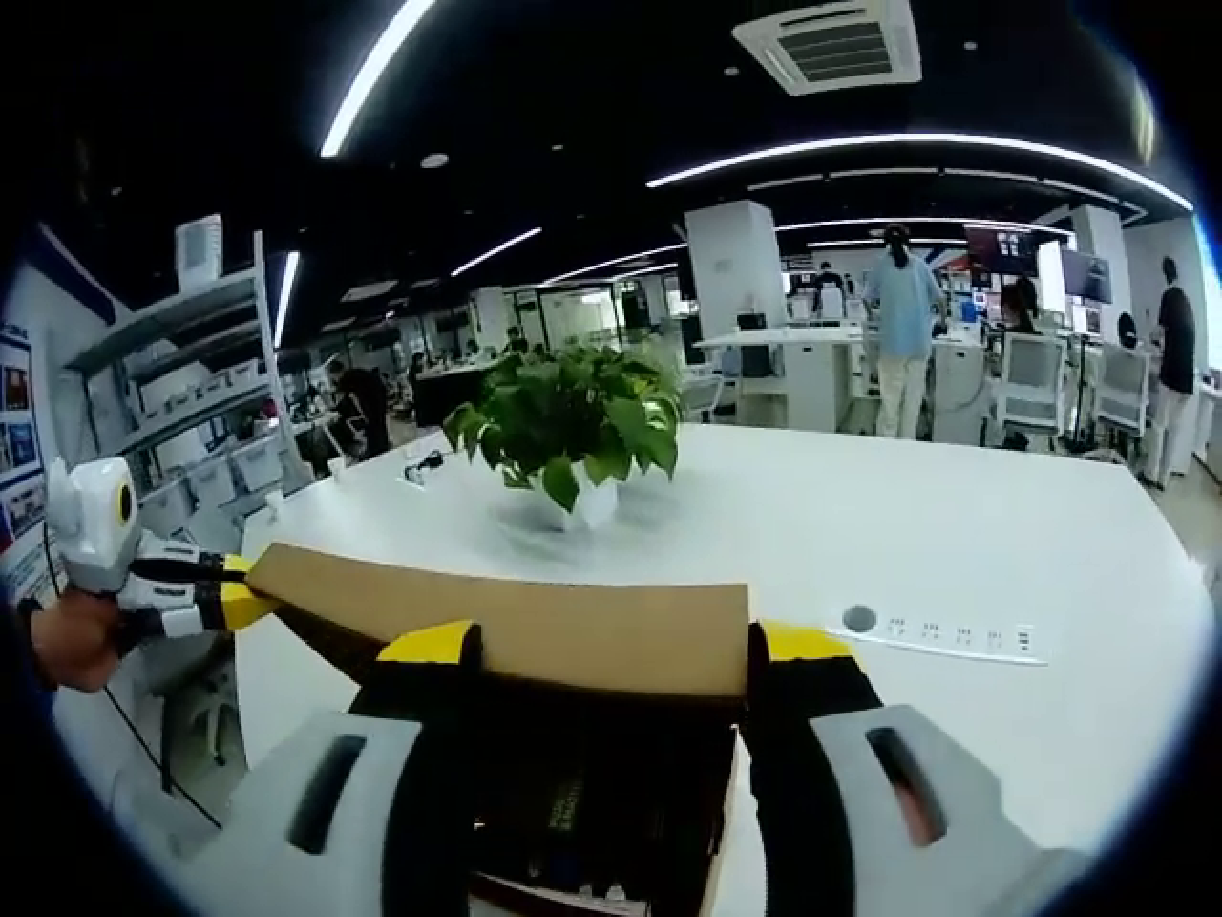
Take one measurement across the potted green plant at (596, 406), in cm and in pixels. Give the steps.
Actual span ≈ 27.0 cm
Edge pixels: (521, 488), (641, 357)
Span in pixels = √((641 - 521)² + (488 - 357)²) = 178 px
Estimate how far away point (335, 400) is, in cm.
436.5
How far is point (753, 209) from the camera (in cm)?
440.1
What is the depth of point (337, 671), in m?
0.375
